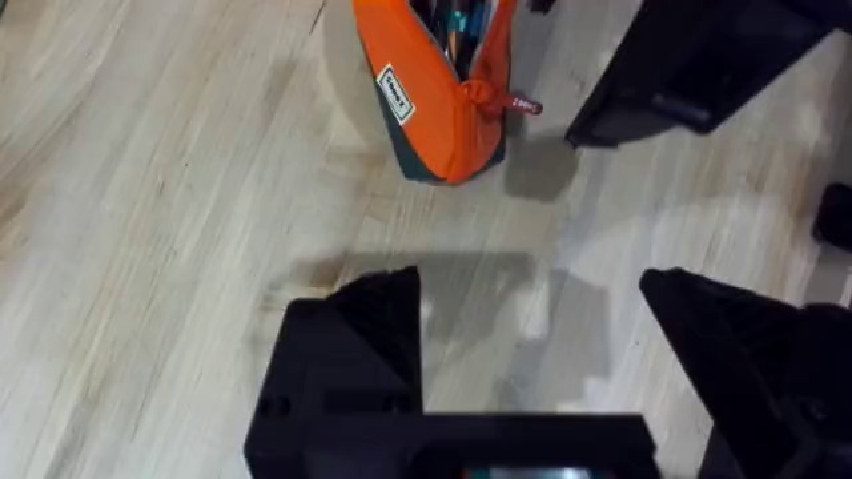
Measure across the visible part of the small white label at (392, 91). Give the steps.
Actual size ≈ 3.7 cm
Edge pixels: (381, 71), (408, 117)
Size in pixels = sqrt((408 - 381)^2 + (117 - 71)^2) = 53 px
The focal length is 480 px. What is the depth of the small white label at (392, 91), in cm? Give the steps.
Distance from the camera = focal length * actual size / size in pixels = 480 * 3.7 / 53 = 33.5 cm
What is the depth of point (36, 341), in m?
0.343
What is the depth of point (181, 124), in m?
0.364
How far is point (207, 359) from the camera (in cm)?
34.4
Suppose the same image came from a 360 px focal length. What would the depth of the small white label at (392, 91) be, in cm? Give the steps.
Distance from the camera = focal length * actual size / size in pixels = 360 * 3.7 / 53 = 25.1 cm
